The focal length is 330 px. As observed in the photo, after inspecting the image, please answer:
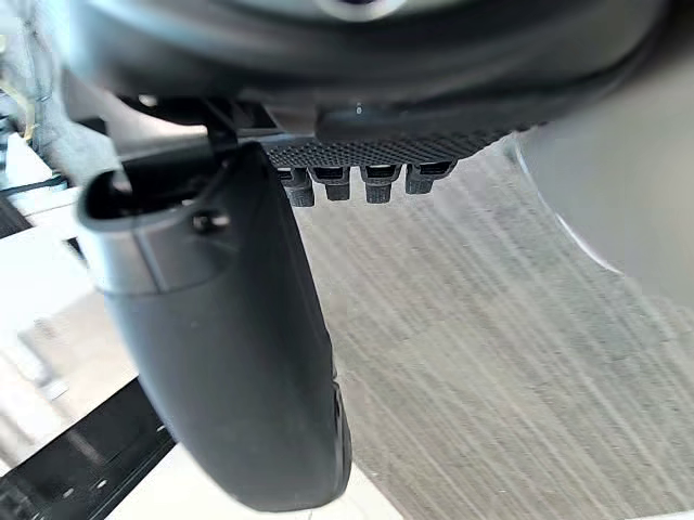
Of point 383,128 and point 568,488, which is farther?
point 568,488

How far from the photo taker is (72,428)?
0.428m

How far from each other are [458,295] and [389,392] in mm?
367

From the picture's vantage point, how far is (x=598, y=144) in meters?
0.077

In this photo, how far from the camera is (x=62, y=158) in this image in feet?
3.500

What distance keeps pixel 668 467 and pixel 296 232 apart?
1038 mm

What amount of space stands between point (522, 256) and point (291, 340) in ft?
2.243

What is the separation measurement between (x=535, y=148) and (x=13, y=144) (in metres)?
1.565

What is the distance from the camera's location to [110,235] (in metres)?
0.042

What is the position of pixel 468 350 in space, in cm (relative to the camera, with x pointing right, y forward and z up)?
(27.1, 77.6, -20.8)

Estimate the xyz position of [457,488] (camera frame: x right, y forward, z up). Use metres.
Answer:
(0.298, 0.951, -0.655)

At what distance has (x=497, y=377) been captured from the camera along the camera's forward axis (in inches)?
30.46

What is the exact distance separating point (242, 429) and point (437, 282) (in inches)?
28.04

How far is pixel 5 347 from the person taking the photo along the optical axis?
1.360ft

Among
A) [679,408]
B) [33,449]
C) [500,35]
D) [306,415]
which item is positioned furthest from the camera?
[679,408]

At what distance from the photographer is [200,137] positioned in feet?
0.163

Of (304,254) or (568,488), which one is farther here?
(568,488)

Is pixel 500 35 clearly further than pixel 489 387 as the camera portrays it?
No

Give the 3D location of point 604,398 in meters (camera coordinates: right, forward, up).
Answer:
(0.529, 0.693, -0.288)

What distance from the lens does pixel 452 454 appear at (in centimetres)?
90.9

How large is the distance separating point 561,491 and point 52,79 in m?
1.796

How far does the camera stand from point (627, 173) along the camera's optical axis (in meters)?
0.077

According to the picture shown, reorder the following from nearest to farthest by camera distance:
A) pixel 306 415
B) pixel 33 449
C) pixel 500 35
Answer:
pixel 500 35 < pixel 306 415 < pixel 33 449
